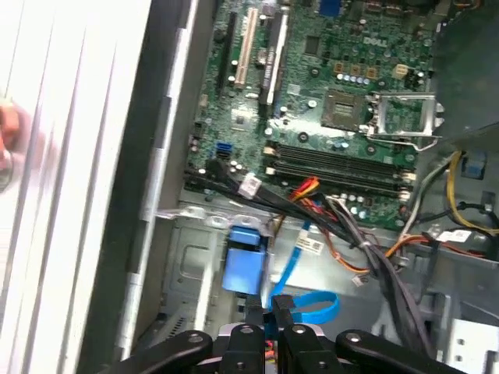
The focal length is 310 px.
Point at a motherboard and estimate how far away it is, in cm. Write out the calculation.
Pixel: (343, 93)
Edge pixels: (202, 89), (435, 116)
Size in pixels = √((435 - 202)² + (116 - 89)²) = 235 px
Physical size ≈ 24.7 cm
Depth = focal length × physical size / size in pixels = 310 × 24.7 / 235 = 32.6 cm
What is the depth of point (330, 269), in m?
0.35
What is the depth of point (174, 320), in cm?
32.1
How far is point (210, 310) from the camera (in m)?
0.20
